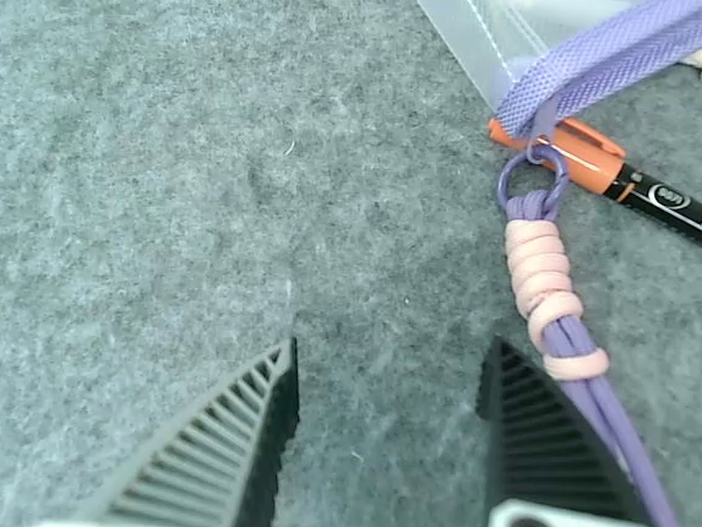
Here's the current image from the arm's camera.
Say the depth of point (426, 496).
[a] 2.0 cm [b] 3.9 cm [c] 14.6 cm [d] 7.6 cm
[c]
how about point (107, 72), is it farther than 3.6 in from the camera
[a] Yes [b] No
[a]
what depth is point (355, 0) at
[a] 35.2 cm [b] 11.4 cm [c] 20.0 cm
[c]
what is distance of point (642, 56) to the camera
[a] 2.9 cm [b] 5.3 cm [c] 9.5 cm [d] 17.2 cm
[d]
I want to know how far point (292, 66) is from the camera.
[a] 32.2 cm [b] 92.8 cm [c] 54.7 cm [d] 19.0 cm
[d]
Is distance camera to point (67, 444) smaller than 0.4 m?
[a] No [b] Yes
[b]
